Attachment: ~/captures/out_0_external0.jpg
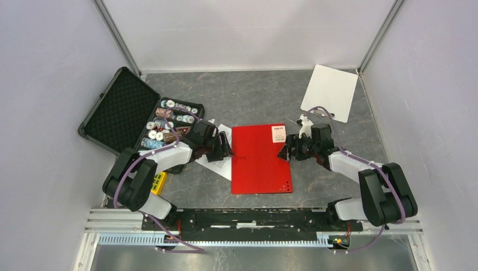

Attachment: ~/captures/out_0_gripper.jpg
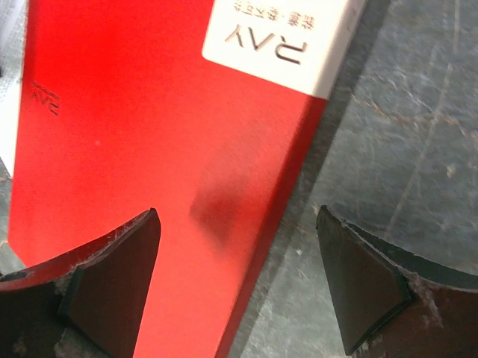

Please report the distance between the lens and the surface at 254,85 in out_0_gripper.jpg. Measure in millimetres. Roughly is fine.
140 millimeters
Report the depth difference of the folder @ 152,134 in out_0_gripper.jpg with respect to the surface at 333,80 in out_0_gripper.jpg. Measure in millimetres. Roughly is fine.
46 millimeters
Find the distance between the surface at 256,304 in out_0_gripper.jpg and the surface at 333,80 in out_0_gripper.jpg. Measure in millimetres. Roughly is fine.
123 millimeters
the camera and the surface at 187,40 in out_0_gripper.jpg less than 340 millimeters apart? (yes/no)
yes
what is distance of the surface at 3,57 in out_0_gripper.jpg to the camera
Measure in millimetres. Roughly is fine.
272 millimeters
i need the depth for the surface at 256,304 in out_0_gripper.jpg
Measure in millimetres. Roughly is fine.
178 millimeters
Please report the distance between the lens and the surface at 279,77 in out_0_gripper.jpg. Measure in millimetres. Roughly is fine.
133 millimeters
